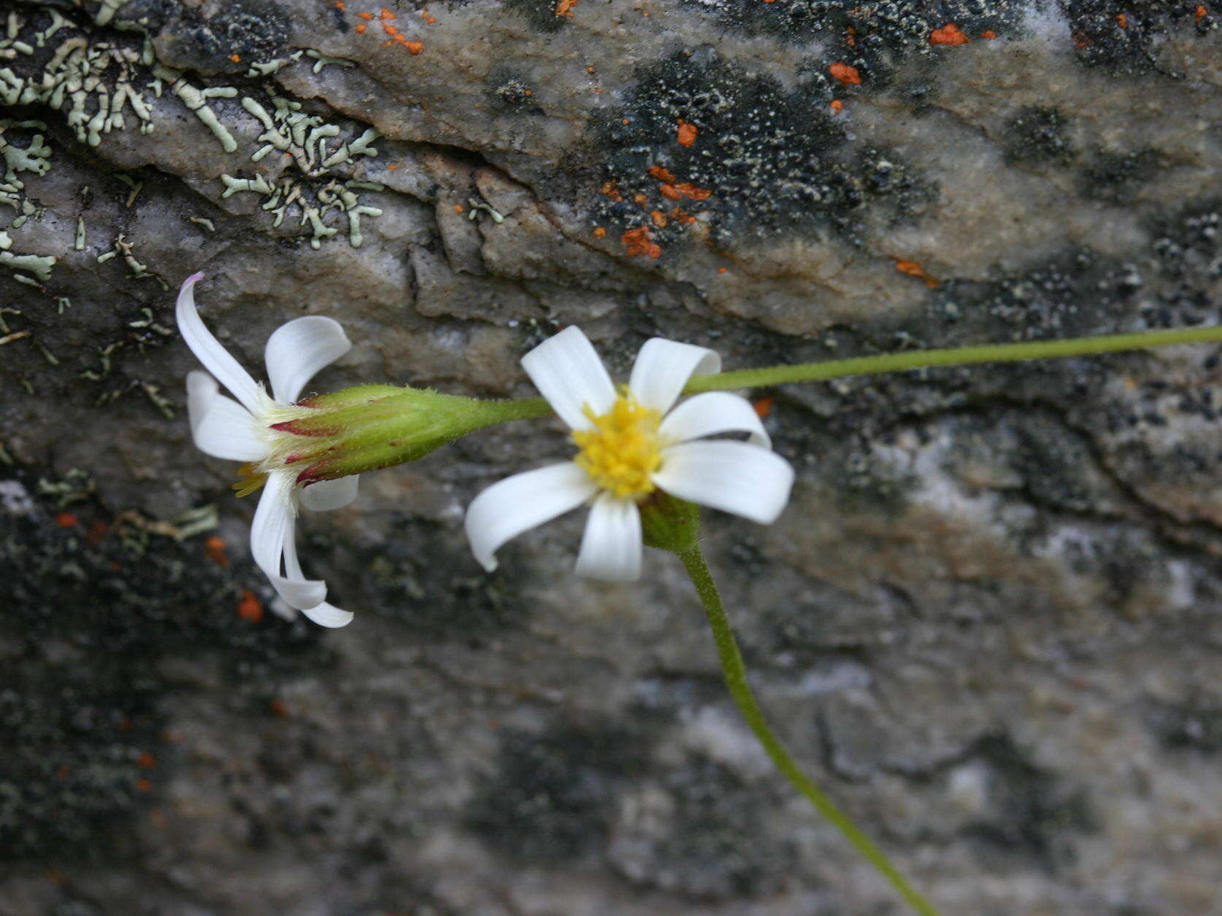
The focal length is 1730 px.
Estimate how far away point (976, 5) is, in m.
0.096
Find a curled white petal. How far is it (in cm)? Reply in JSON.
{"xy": [281, 543], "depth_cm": 9.2}
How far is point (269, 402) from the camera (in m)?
0.092
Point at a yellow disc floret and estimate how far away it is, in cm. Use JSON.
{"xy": [621, 448], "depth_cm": 8.8}
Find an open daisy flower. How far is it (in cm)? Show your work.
Location: (266, 438)
Endpoints: (197, 273), (317, 622)
Apparent span = sqrt((317 - 197)**2 + (622 - 273)**2) = 369 px
Physical span ~ 1.9 cm
Distance = focal length * physical span / apparent span = 1730 * 1.9 / 369 = 8.9 cm
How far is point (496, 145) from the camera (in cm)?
9.7
